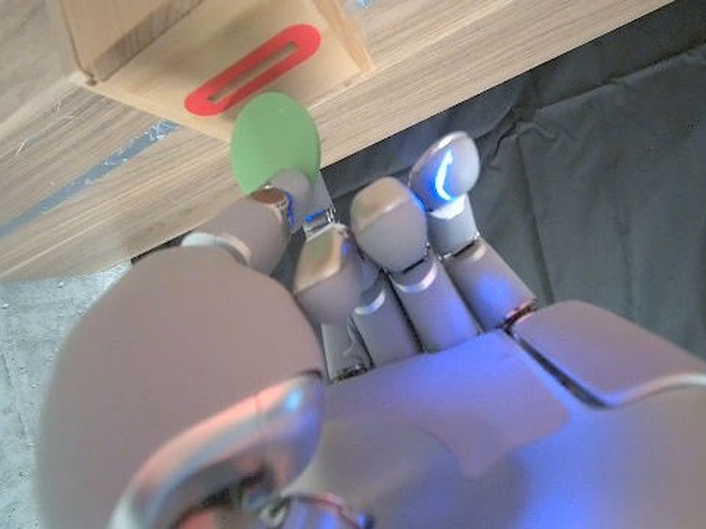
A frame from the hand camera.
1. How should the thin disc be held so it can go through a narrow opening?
By its edge, lined up with the opening
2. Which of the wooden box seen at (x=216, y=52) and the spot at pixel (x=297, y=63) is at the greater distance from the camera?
the spot at pixel (x=297, y=63)
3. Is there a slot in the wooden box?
Yes, there is.
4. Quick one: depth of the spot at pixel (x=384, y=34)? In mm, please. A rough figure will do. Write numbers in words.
two hundred eighty-nine millimetres
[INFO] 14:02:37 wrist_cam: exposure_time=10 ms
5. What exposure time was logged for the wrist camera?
The logged exposure time was 10 ms.
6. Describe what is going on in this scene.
A grey robotic hand is holding a green disc between its fingertips, close to a wooden box with a red-bordered slot. The box sits on a wood-grain surface, with dark cloth beside it. Blue light shines on parts of the hand.
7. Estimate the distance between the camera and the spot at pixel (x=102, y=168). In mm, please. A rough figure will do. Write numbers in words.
three hundred forty-seven millimetres
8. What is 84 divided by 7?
12
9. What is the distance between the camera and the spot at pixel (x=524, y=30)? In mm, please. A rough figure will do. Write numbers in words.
three hundred forty-nine millimetres
